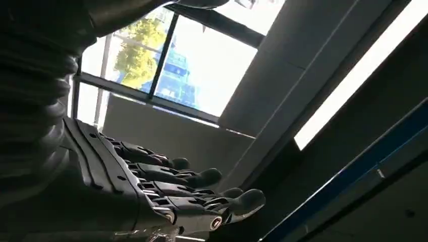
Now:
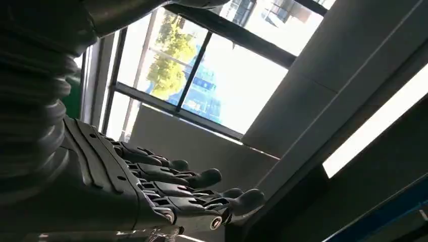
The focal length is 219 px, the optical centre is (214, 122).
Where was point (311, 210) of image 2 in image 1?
[287, 183]
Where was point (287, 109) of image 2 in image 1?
[259, 89]
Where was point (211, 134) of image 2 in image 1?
[188, 120]
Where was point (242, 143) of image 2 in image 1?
[218, 126]
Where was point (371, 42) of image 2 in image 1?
[333, 19]
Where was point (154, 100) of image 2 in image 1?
[124, 89]
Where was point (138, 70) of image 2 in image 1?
[104, 59]
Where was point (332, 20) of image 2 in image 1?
out of view
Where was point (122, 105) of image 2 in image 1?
[91, 96]
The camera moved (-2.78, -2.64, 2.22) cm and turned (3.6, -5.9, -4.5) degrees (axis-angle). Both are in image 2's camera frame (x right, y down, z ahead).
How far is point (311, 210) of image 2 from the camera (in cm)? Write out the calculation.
Same point in image 1: (287, 183)
Lens distortion: small
Corrected for the turn = (287, 183) rotated by (-3.6, 5.9, 4.5) degrees = (309, 208)
Shift in x = 309 − 311 = -2 px, too small to triangulate
Depth ≈ 327.0 cm
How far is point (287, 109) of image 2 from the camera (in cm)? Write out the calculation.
Same point in image 1: (259, 89)
Lens distortion: small
Corrected for the turn = (259, 89) rotated by (-3.6, 5.9, 4.5) degrees = (285, 107)
Shift in x = 285 − 287 = -2 px, too small to triangulate
Depth ≈ 282.6 cm
